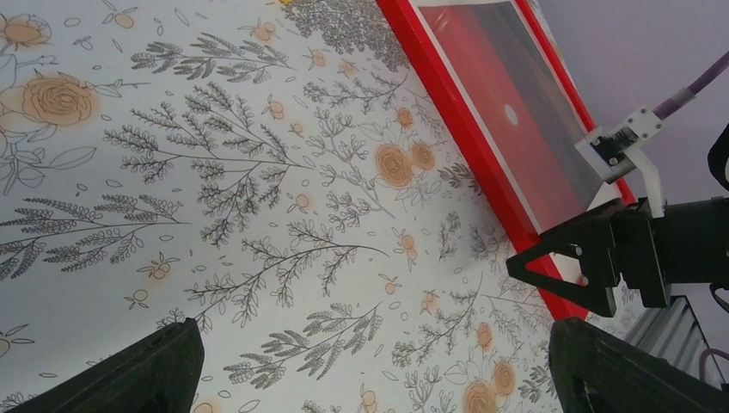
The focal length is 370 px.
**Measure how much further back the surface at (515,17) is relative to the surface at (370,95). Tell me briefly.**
8.9 inches behind.

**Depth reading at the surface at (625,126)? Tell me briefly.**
Close to 10.2 inches.

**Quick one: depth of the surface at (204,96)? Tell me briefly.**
Approximately 9.1 inches.

